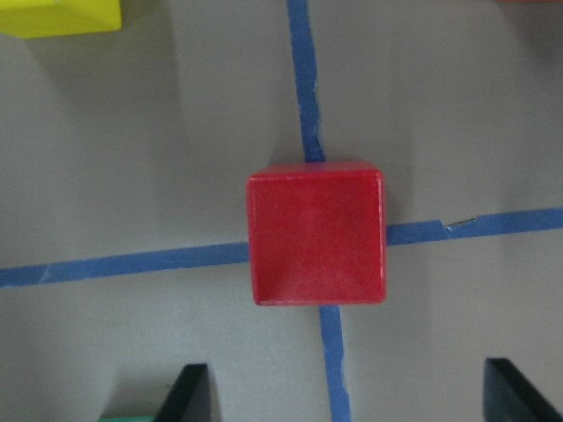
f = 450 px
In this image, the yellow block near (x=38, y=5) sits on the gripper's left.
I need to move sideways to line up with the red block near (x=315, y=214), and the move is 0.4in left.
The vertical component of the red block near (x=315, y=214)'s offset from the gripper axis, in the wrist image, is 2.1in up.
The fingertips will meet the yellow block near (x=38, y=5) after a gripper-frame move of 4.1in left, 5.0in up and 0.3in forward.
